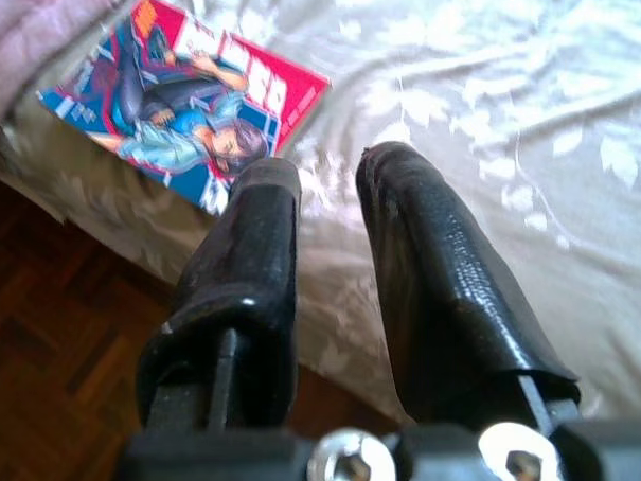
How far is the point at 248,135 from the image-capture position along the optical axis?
0.35 meters

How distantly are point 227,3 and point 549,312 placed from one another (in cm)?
39.5

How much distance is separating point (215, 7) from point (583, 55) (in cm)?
34.5

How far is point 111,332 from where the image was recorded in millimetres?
766

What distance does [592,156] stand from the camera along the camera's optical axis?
0.34 meters

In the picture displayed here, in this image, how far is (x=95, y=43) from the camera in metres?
0.40

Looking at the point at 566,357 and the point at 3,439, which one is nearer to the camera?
the point at 566,357

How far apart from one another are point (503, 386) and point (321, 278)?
0.858ft

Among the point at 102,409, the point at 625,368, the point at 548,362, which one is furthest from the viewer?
the point at 102,409

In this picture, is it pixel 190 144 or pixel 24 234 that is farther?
pixel 24 234

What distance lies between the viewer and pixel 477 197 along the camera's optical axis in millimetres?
332

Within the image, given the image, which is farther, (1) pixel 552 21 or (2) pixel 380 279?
(1) pixel 552 21

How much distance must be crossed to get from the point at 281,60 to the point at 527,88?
21.6 cm

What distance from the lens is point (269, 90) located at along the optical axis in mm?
359

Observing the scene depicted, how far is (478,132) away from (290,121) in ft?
0.52

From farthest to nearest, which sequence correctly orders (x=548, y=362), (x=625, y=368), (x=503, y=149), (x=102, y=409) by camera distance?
(x=102, y=409) → (x=503, y=149) → (x=625, y=368) → (x=548, y=362)

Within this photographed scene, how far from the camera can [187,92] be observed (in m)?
0.36

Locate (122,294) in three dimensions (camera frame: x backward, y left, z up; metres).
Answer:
(-0.777, 0.362, -0.097)

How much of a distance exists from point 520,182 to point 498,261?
0.958ft

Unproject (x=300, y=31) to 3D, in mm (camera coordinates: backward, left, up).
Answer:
(-390, 19, 196)

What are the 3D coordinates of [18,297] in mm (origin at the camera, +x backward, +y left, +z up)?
(-797, 565, -106)

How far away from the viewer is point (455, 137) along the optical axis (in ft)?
1.15

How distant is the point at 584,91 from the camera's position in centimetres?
35.6
